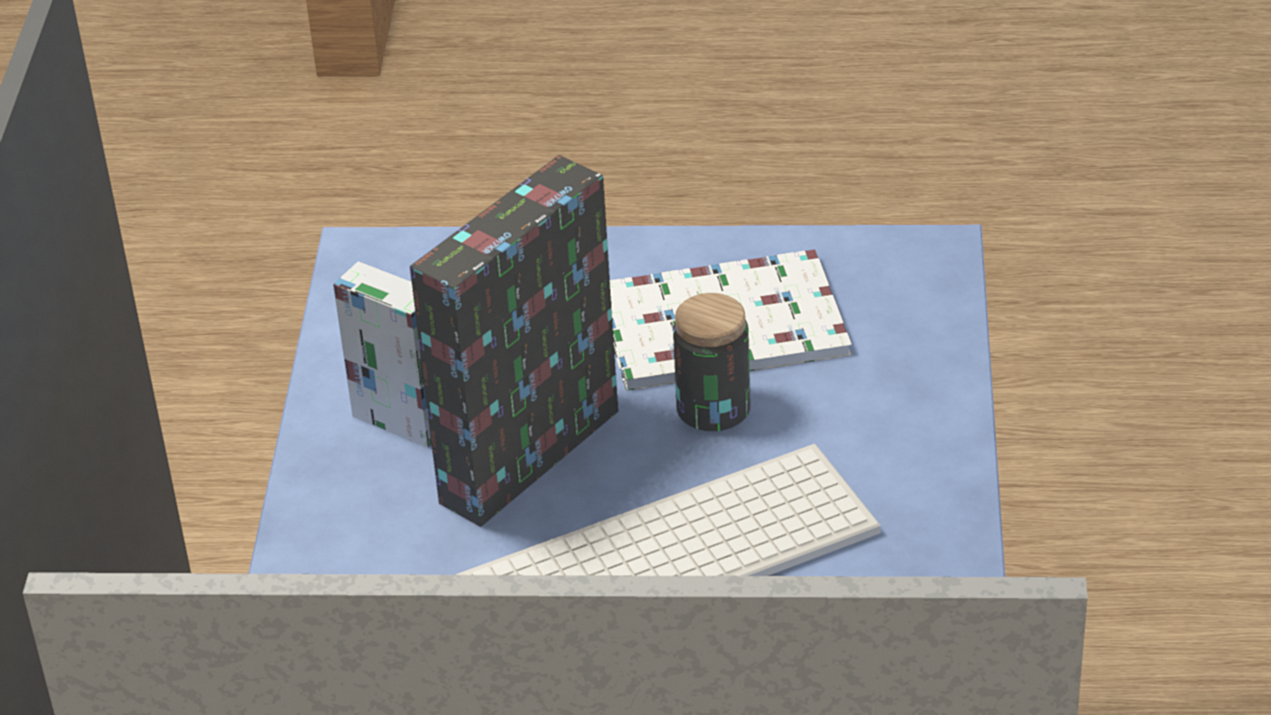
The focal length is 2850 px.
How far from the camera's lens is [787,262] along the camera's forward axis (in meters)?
2.980

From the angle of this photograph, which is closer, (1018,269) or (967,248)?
(967,248)

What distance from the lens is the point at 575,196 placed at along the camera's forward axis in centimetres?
262.1

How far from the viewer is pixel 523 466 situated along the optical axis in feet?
8.979

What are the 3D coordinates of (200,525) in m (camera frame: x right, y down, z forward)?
(-0.614, 0.238, 4.015)

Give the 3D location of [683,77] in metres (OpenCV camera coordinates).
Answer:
(0.080, -0.471, 4.791)

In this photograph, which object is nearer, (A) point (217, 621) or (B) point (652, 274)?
(A) point (217, 621)

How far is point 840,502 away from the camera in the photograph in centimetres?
270.1

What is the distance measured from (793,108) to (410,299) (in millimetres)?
2083

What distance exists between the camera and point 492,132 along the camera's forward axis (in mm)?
4695

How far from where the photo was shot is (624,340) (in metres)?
2.896

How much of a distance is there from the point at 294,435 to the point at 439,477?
0.636ft

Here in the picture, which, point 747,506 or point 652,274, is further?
point 652,274

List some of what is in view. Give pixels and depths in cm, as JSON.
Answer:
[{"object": "jar", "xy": [712, 362], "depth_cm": 274.3}, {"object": "book", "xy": [769, 298], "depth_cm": 293.7}]

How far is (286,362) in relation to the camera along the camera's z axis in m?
4.276

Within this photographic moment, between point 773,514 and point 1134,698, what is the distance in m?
1.159

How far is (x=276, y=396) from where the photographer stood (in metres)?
4.219

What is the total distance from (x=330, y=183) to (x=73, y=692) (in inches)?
103.46
